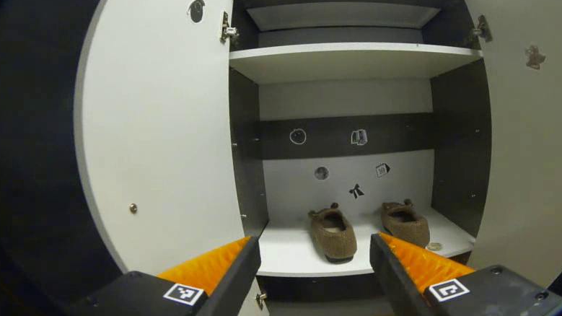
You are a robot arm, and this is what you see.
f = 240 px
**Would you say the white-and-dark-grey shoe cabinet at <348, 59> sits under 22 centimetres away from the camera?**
No

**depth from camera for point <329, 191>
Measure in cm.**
64.3 centimetres

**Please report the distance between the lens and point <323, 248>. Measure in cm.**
44.3 centimetres

